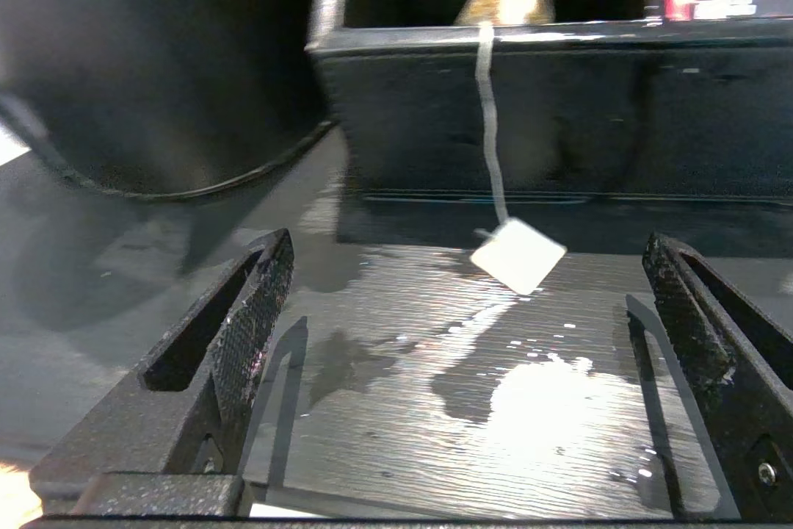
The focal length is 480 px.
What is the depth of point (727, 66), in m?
0.110
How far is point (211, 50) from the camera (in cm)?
13.7
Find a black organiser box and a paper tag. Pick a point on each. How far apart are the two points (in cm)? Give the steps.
Black organiser box: pixel (741, 107), depth ≈ 11.9 cm
Paper tag: pixel (519, 256), depth ≈ 14.9 cm
Offset in the image plane ≈ 6.2 cm
Depth offset = 14.9 - 11.9 = 3.0 cm
Straight-line distance = sqrt(offset in the image plane^2 + depth offset^2) = sqrt(6.2^2 + 3.0^2) = 6.9 cm
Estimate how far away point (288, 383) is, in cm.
14.1
